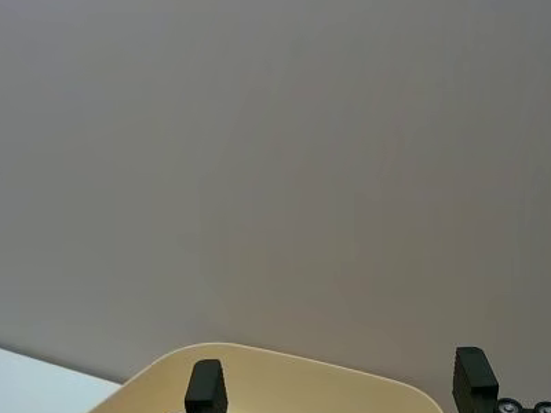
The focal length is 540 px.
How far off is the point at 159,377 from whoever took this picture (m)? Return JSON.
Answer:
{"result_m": 0.452}
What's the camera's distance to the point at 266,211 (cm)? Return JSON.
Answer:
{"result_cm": 40.1}
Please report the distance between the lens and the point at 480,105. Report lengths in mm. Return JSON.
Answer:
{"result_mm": 306}
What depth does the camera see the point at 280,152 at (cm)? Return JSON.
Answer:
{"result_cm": 37.9}
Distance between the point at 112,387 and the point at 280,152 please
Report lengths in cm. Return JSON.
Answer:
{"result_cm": 31.8}
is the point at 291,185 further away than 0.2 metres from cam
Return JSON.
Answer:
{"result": true}
